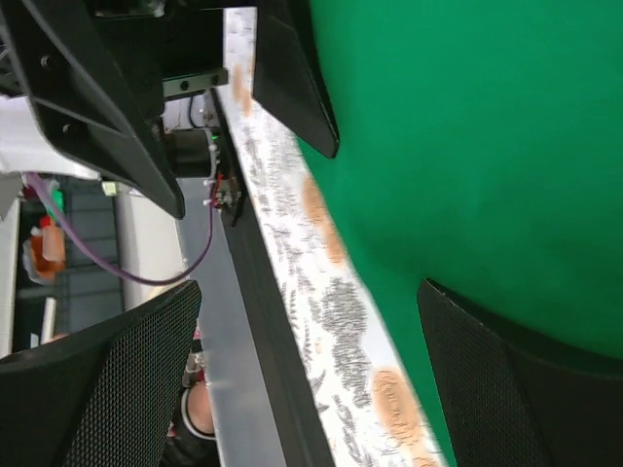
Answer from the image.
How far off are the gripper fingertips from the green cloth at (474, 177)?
The straight-line distance between the gripper tips and the green cloth at (474, 177) is 2.8 in.
